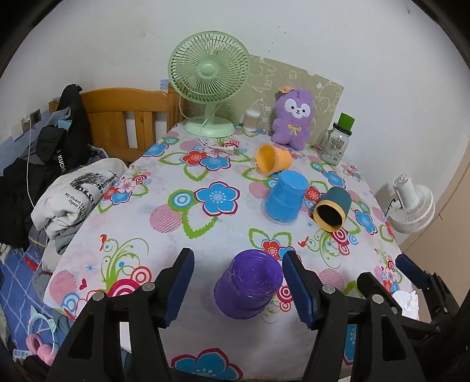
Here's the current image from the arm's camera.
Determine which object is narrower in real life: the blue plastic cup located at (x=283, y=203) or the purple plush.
the blue plastic cup
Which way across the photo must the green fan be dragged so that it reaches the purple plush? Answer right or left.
right
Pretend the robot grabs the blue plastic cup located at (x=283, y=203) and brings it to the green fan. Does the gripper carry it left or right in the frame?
left
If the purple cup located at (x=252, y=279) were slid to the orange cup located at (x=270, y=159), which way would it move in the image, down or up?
up
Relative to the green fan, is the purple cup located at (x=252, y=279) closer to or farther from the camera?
closer
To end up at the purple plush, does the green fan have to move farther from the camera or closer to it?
farther
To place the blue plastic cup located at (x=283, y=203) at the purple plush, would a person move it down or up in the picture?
up
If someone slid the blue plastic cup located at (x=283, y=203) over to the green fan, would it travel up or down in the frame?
up
